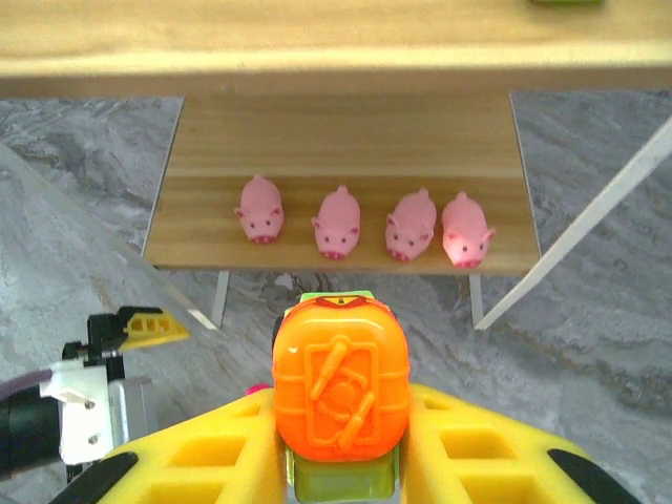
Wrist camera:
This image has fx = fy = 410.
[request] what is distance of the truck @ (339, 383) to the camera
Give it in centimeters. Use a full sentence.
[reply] Looking through the camera, the truck @ (339, 383) is about 7.2 cm away.
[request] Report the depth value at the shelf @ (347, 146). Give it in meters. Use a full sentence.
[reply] Along the camera's viewing axis, the shelf @ (347, 146) is 0.339 m out.
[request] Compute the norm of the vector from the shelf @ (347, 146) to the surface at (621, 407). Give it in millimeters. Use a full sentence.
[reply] From the shelf @ (347, 146) to the surface at (621, 407) it is 361 mm.
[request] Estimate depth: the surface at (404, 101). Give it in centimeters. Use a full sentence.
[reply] Relative to the camera, the surface at (404, 101) sits at a depth of 35.8 cm.
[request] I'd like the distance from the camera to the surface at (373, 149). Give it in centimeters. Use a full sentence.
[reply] The surface at (373, 149) sits 33.6 cm from the camera.
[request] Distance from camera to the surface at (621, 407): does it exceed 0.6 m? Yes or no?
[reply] no
